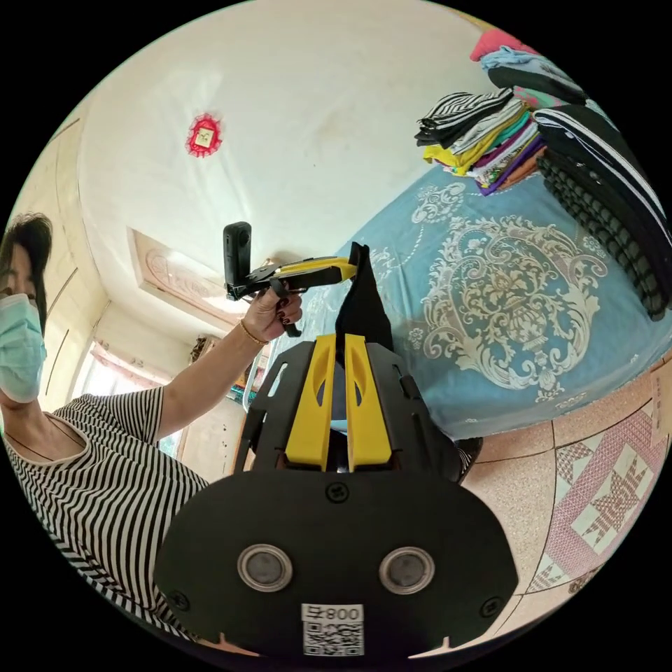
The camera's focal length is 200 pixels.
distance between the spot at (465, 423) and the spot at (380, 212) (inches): 46
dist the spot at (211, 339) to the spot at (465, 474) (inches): 132
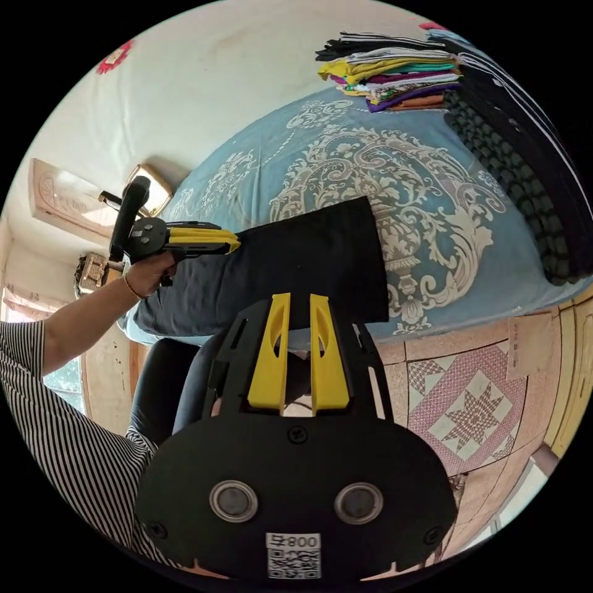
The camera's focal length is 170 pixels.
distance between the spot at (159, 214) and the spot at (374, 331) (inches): 66
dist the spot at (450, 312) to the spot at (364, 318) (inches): 5
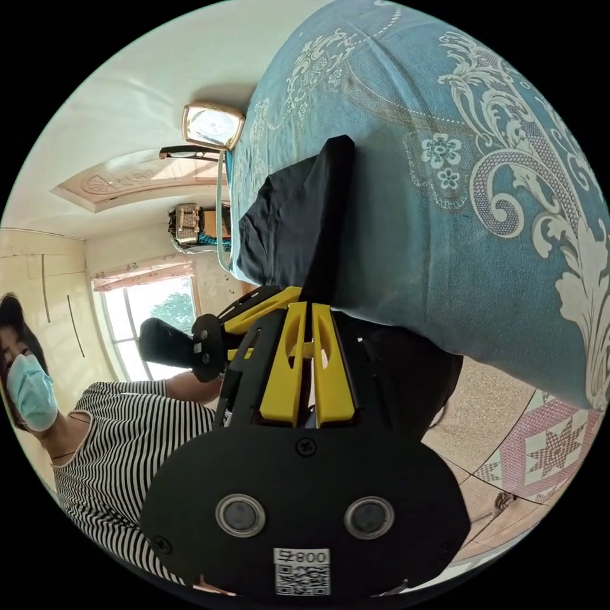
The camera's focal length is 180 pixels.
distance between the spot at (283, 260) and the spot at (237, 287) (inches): 143
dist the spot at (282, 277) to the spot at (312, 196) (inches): 8
